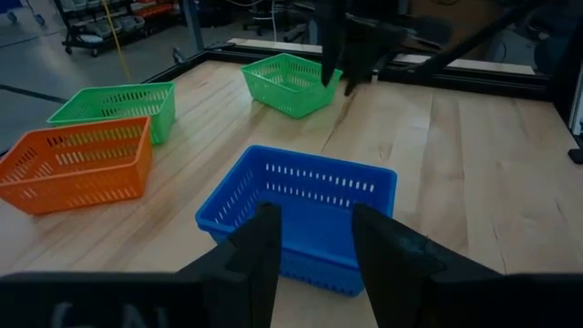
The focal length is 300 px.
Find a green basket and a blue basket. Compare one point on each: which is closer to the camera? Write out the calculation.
Green basket: pixel (298, 92), depth ~ 47.6 cm
Blue basket: pixel (316, 185), depth ~ 32.4 cm
Compare the depths: 32.4 < 47.6
Closer to the camera: blue basket
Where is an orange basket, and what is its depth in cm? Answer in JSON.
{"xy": [71, 158], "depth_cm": 40.7}
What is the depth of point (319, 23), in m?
0.327
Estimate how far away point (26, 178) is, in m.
0.351
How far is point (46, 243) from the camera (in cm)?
30.5
